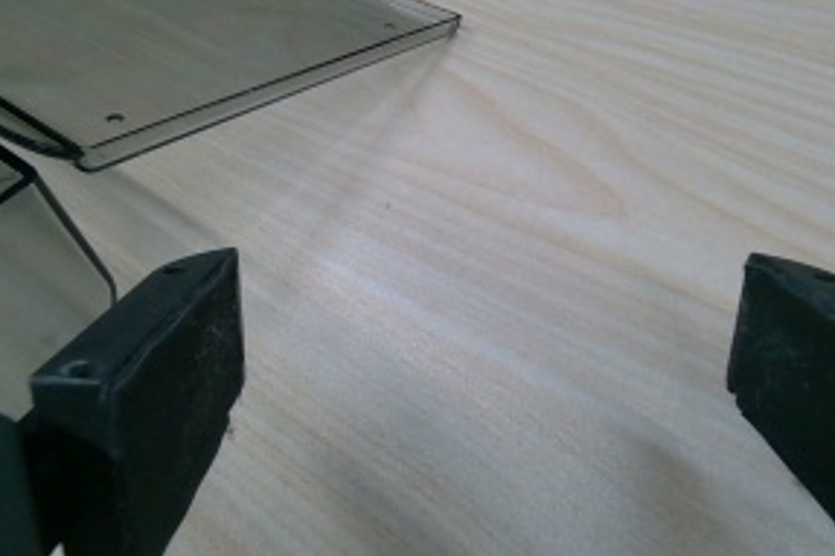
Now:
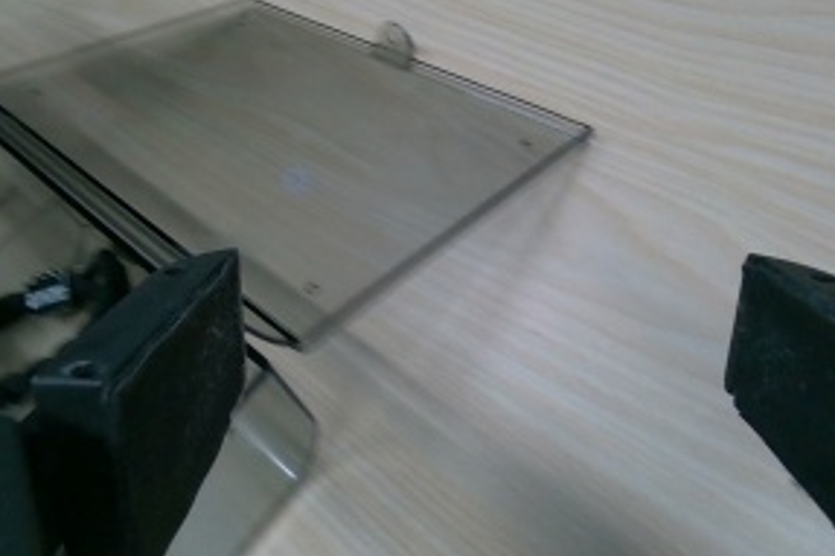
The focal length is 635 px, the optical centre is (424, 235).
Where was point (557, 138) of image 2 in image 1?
[424, 22]
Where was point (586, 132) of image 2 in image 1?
[453, 18]
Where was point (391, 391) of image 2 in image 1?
hidden
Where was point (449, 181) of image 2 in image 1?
[306, 64]
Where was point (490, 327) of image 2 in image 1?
[339, 201]
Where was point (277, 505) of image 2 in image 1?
hidden
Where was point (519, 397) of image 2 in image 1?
[367, 269]
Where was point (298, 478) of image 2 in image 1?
hidden
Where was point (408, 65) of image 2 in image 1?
out of view
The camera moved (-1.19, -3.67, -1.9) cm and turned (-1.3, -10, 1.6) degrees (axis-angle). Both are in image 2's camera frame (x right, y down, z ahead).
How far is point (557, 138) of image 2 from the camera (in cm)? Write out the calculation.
Match in image 1: (424, 22)
Lens distortion: small
Corrected for the turn = (424, 22) rotated by (1.3, 10, -1.6) degrees = (530, 1)
Shift in y = 1 - 138 = -137 px
Pixels from centre = 1 - 235 = -234 px
Depth = (focal length * move down - pixels from centre * move ahead) / shift = (635 * (-3.67) - (-234) * (-1.9)) / (-137) = (-2330.45 - 444.6) / (-137) = -2775.05 / (-137) = 20.3 cm
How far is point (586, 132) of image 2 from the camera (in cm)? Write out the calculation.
Match in image 1: (453, 18)
Lens distortion: small
Corrected for the turn = (453, 18) rotated by (1.3, 10, -1.6) degrees = (560, -6)
Shift in y = -6 - 132 = -138 px
Pixels from centre = -6 - 235 = -241 px
Depth = (focal length * move down - pixels from centre * move ahead) / shift = (635 * (-3.67) - (-241) * (-1.9)) / (-138) = (-2330.45 - 457.9) / (-138) = -2788.35 / (-138) = 20.2 cm
